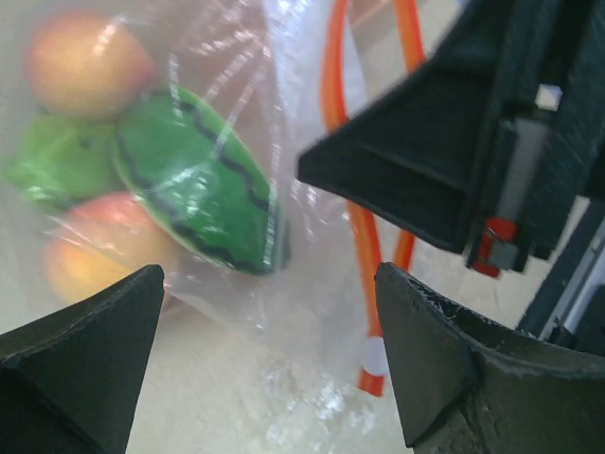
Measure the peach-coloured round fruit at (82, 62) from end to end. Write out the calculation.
True size ≈ 6.8 cm
Endpoints: (47, 21), (122, 109)
Size in the image = √((122 - 47)² + (109 - 21)²) = 116 px
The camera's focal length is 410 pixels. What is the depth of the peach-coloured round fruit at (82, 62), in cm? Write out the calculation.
Distance from the camera = focal length × true size / size in the image = 410 × 6.8 / 116 = 24.0 cm
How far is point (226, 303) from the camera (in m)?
0.292
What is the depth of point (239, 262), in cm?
24.1
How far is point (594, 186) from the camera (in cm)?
11.3
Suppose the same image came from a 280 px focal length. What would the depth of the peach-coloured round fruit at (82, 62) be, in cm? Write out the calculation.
Distance from the camera = focal length × true size / size in the image = 280 × 6.8 / 116 = 16.4 cm
